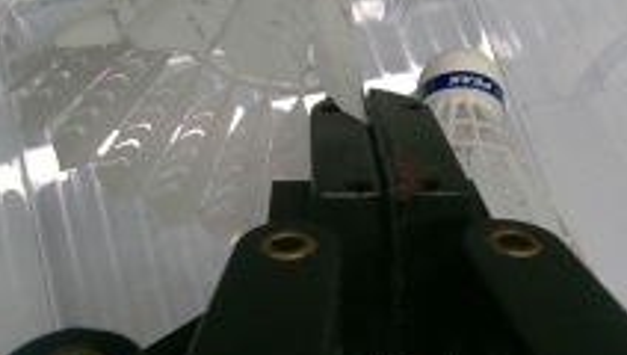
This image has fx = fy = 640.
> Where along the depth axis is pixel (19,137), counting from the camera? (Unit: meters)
0.192 meters.
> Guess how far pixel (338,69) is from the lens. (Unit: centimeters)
11.8 centimeters.
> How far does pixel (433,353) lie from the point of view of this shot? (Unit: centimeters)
8.9 centimeters.
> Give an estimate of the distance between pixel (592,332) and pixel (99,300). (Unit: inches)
5.8 inches.
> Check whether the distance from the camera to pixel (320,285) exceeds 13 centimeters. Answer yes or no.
No.
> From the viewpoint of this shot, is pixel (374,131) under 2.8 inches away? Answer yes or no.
No.
